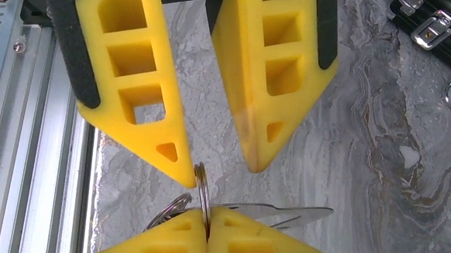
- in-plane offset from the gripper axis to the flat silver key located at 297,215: 0.079 m right, 0.119 m down
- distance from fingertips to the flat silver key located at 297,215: 0.190 m
